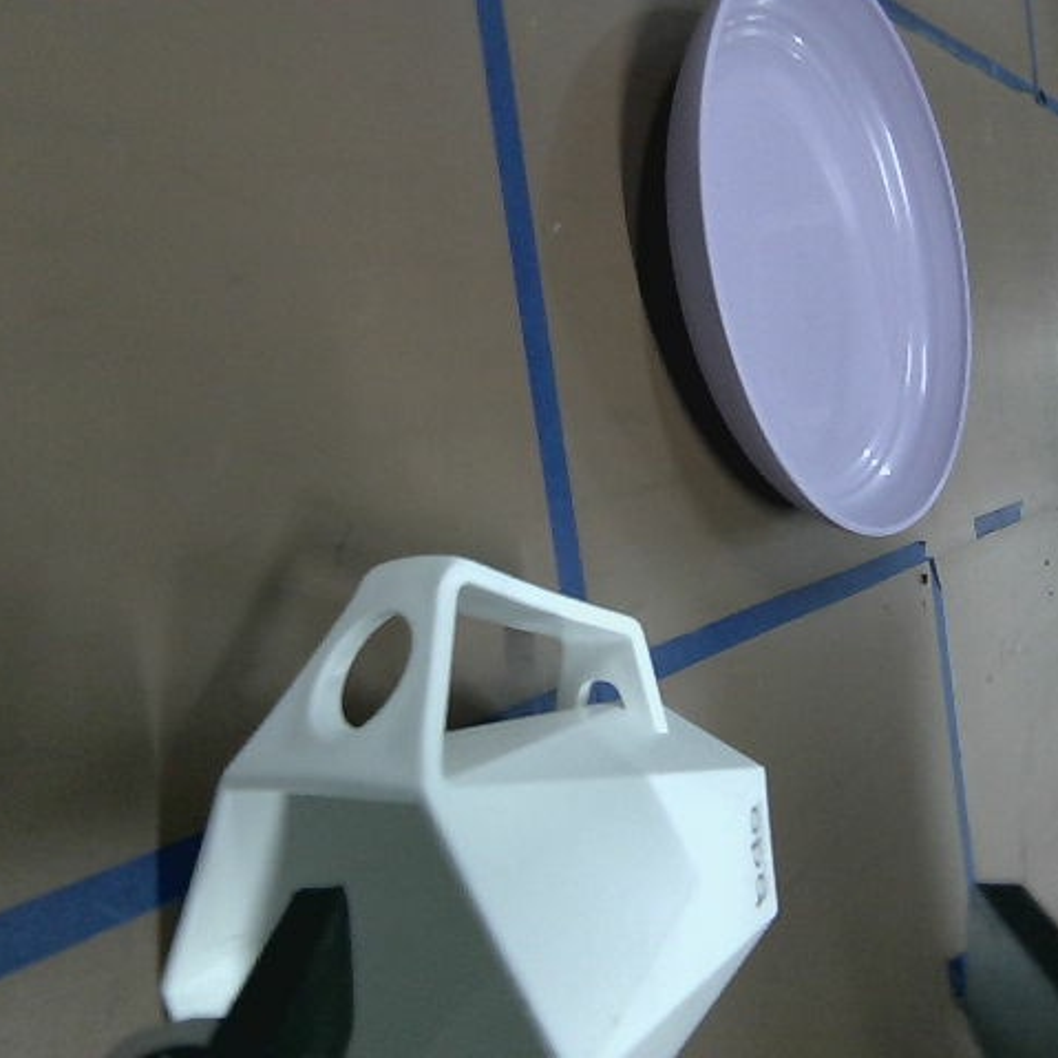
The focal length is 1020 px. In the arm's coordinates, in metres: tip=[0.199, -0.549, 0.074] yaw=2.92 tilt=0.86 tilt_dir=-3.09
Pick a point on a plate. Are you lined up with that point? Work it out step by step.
Plate: pixel (811, 202)
Where the gripper would land if it went straight down: (624, 890)
Offset right in the image ≈ 0.193 m
Offset up in the image ≈ 0.198 m
Image right, in the arm's axes = (cos(yaw), sin(yaw)) = (cos(2.92), sin(2.92)) = (-0.976, 0.220)
Image up, in the arm's axes = (-sin(yaw), cos(yaw)) = (-0.220, -0.976)
Move = offset right × image right + offset up × image up = 0.193 × (-0.976, 0.220) + 0.198 × (-0.220, -0.976) = (-0.232, -0.151) m
New position = tip + move = (0.199, -0.549) + (-0.232, -0.151) = (-0.033, -0.700) m
Distance to move = √((-0.232)² + (-0.151)²) = 0.277 m
Lined up (within 0.02 m)? 0.277 ≥ 0.02, so no
